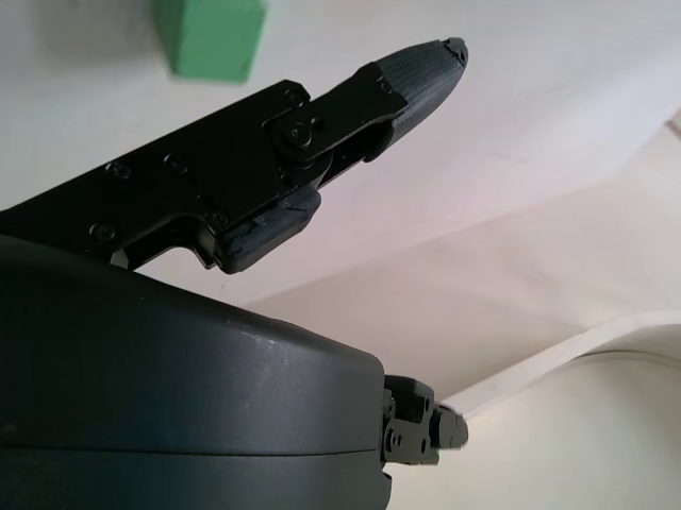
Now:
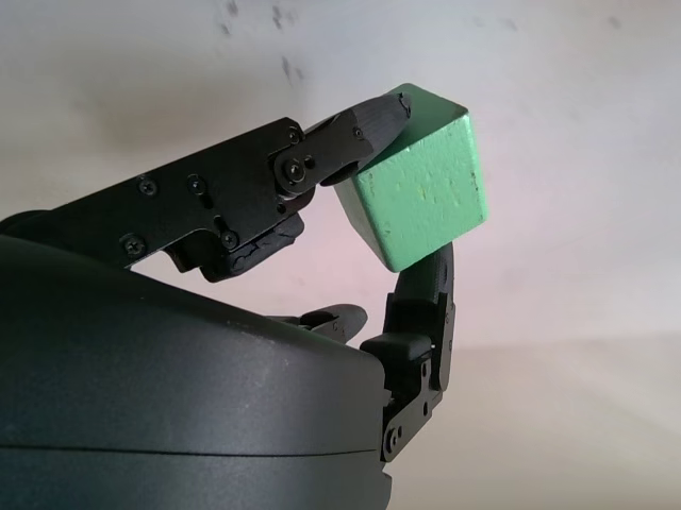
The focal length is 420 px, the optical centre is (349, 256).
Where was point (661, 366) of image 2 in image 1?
[484, 252]
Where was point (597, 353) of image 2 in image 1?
[440, 255]
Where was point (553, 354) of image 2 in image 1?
[409, 265]
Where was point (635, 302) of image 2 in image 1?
[452, 204]
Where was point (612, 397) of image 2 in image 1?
[458, 285]
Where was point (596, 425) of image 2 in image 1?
[452, 309]
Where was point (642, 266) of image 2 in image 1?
[444, 172]
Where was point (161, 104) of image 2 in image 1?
[26, 91]
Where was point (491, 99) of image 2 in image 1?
[297, 54]
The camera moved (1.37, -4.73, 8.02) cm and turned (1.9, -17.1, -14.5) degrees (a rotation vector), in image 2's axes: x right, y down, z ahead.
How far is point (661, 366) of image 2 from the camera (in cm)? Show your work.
Same point in image 1: (484, 252)
Lens distortion: small
With the camera's turn undone = (484, 252) rotated by (-1.9, 17.1, 14.5) degrees = (635, 323)
Disparity in y = 323 - 366 = -43 px
Pixels from centre = 323 - 256 = 67 px
Depth = (focal length × move down - pixels from centre × move ahead) / disparity = (420 × (-4.73) - 67 × 8.02) / (-43) = (-1986.6 - 537.34) / (-43) = -2523.94 / (-43) = 58.7 cm
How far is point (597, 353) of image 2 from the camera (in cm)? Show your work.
Same point in image 1: (440, 255)
Lens distortion: small
With the camera's turn undone = (440, 255) rotated by (-1.9, 17.1, 14.5) degrees = (579, 312)
Disparity in y = 312 - 353 = -41 px
Pixels from centre = 312 - 256 = 56 px
Depth = (focal length × move down - pixels from centre × move ahead) / disparity = (420 × (-4.73) - 56 × 8.02) / (-41) = (-1986.6 - 449.12) / (-41) = -2435.72 / (-41) = 59.4 cm
